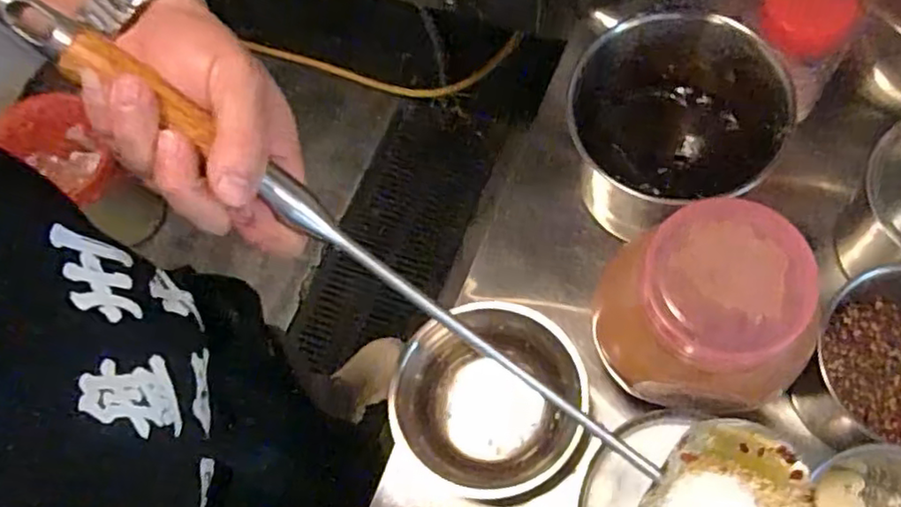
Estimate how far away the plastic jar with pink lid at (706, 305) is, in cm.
47.0
